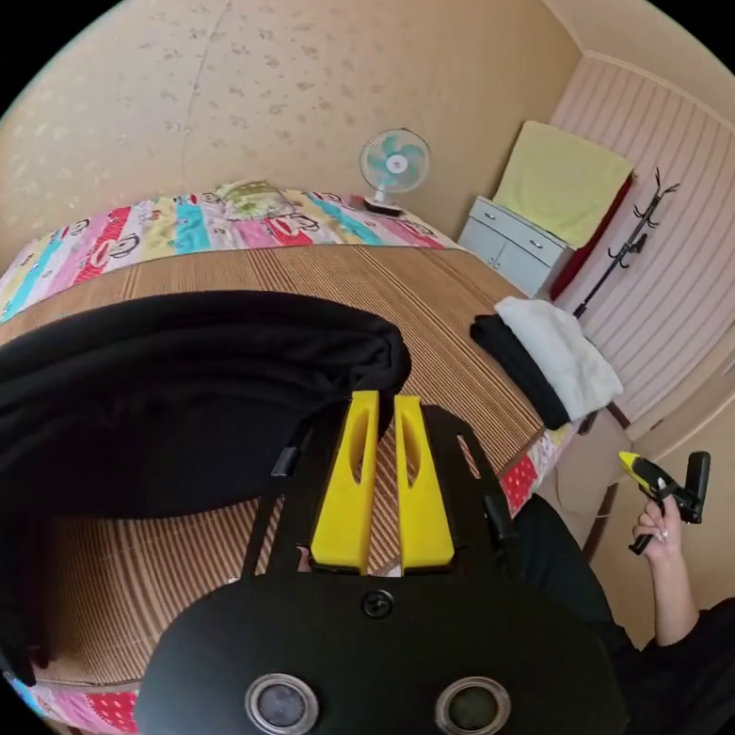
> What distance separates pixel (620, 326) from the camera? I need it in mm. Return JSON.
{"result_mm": 1861}
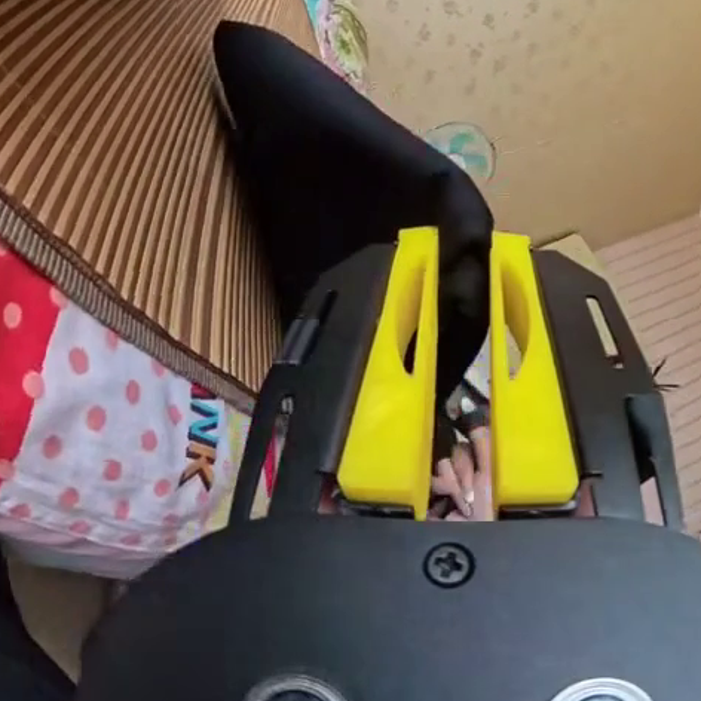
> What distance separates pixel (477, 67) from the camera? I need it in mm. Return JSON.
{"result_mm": 1855}
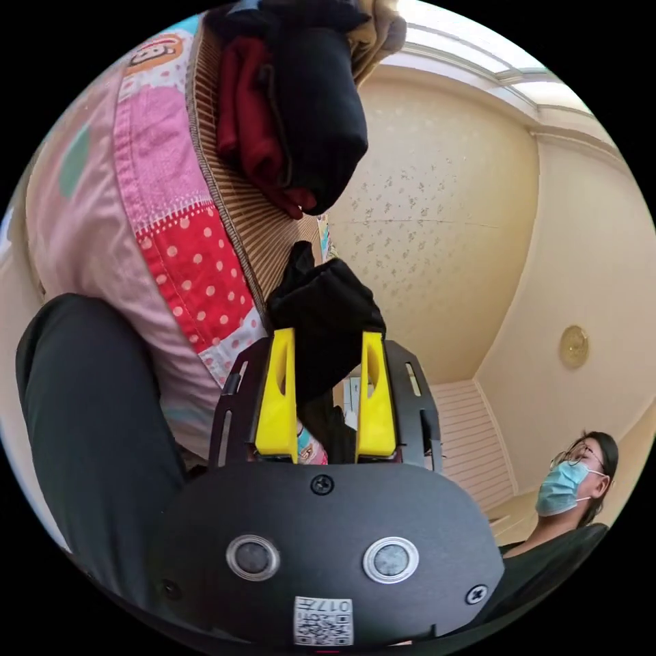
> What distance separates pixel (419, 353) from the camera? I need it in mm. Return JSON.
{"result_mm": 2949}
